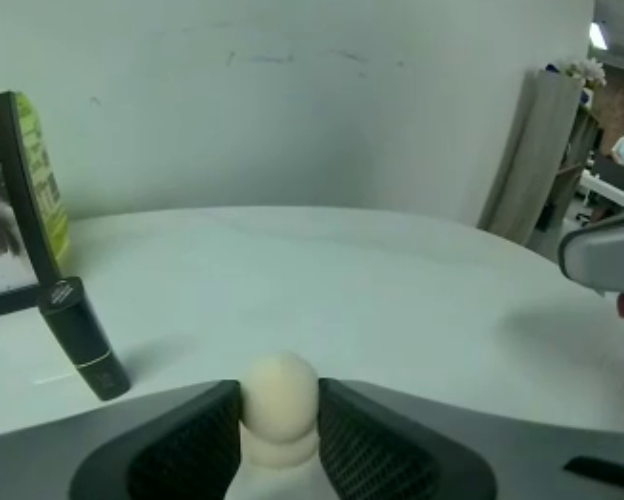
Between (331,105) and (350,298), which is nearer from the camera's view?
(350,298)

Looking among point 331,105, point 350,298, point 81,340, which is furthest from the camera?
point 331,105

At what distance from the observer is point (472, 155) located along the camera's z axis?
2.289 feet

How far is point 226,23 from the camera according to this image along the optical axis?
0.263 m

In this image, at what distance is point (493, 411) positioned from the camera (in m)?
0.156

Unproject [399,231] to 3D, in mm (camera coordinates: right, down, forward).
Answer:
(101, -20, 329)

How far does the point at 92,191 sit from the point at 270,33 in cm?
28.4

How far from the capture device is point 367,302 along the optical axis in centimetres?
22.6

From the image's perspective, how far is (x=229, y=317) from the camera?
195 mm

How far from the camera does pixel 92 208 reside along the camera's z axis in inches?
10.91

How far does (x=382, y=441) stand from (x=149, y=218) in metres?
0.307

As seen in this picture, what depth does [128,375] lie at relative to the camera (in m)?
0.144

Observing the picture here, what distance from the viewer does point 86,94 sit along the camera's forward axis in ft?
0.720

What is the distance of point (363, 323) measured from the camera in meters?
0.208

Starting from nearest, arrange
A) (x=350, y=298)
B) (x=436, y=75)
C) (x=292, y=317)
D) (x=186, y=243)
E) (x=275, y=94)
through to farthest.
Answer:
(x=292, y=317)
(x=350, y=298)
(x=186, y=243)
(x=275, y=94)
(x=436, y=75)

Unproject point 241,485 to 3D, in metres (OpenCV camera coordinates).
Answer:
(-0.030, 0.110, 0.111)

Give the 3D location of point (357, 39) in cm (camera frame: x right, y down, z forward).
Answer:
(7.3, -30.4, 36.3)

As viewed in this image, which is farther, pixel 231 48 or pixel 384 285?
pixel 231 48

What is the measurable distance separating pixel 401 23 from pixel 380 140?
198 mm

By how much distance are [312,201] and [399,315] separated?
285 mm

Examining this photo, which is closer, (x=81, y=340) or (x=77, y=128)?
(x=81, y=340)

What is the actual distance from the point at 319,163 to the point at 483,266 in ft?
0.890

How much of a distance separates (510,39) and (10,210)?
0.983 metres
